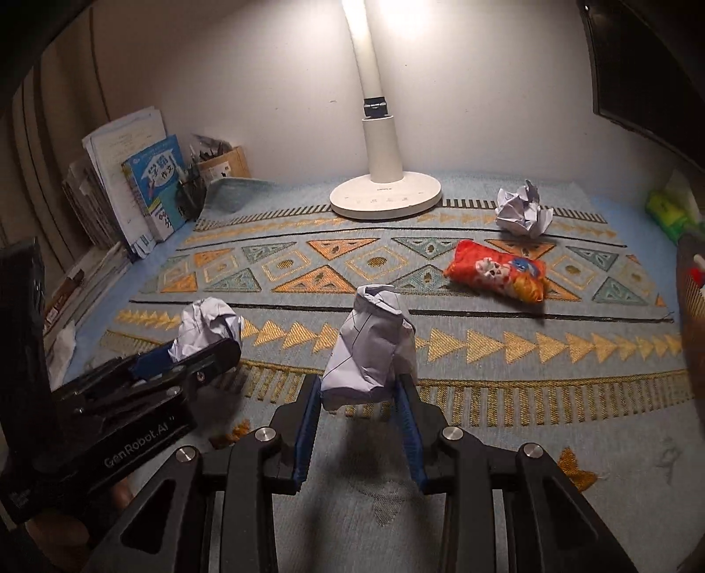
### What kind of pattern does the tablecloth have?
It has rows of geometric shapes, including triangles and diamonds, in gold, orange and green.

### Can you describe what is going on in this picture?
Two black grippers are working over a table covered with a patterned blue-grey cloth, and the one in front has a crumpled piece of white paper between its jaws. More crumpled paper and a small red packet are also on the table. A white lamp stands at the back, with books and papers to the left.

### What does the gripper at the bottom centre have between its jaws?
A crumpled piece of white paper

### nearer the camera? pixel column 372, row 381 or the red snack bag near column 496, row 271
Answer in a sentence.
Between pixel column 372, row 381 and the red snack bag near column 496, row 271, the one that comes first in depth is pixel column 372, row 381.

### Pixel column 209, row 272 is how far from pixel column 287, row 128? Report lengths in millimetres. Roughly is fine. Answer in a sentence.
The distance from pixel column 287, row 128 to pixel column 209, row 272 is 291 mm.

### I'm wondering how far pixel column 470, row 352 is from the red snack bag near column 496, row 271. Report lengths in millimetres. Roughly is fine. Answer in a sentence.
The red snack bag near column 496, row 271 and pixel column 470, row 352 are 66 mm apart.

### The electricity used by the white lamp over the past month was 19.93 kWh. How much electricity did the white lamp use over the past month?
The white lamp used 19.93 kWh over the past month.

